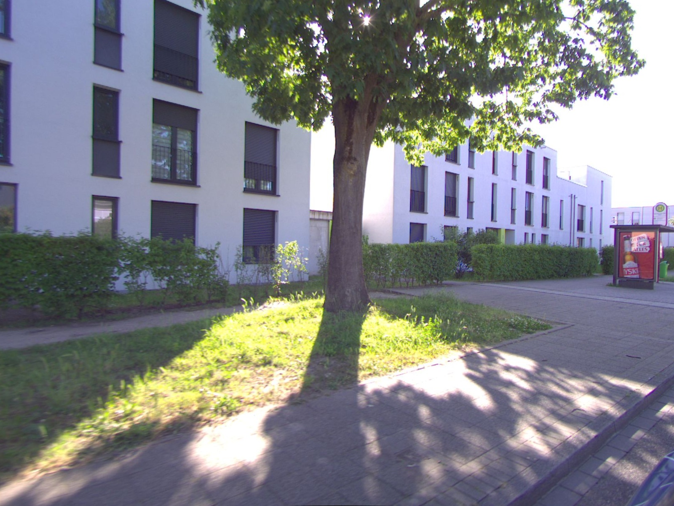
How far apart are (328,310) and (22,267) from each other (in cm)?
480

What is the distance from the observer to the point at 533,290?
12.2 m

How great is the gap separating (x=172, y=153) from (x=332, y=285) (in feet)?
25.9

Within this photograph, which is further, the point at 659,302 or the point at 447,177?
the point at 447,177

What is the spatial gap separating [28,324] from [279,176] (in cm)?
982

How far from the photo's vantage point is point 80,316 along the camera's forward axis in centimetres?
717

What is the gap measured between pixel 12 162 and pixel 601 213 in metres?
45.3

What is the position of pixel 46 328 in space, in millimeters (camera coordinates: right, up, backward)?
(-4202, -1052, -6109)

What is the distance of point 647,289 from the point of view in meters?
13.8

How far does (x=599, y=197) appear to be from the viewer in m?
40.1

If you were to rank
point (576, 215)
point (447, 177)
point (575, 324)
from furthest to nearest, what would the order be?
point (576, 215) > point (447, 177) > point (575, 324)

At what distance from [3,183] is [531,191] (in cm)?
3020

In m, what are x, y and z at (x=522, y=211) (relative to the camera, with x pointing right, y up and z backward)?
(12.81, 2.78, -28.65)

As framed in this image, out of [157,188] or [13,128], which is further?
[157,188]

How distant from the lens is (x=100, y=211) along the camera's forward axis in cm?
1149

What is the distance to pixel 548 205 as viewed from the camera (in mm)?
32322

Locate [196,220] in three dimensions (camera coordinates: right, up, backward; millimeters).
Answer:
(-4407, 984, -13204)

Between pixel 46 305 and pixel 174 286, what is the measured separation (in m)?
2.07

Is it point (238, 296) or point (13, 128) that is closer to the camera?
point (238, 296)

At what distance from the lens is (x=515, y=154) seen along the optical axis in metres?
28.2

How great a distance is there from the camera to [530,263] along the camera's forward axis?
17.4 metres

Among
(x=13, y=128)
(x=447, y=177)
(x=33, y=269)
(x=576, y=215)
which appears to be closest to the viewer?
(x=33, y=269)

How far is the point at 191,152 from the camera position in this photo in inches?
518
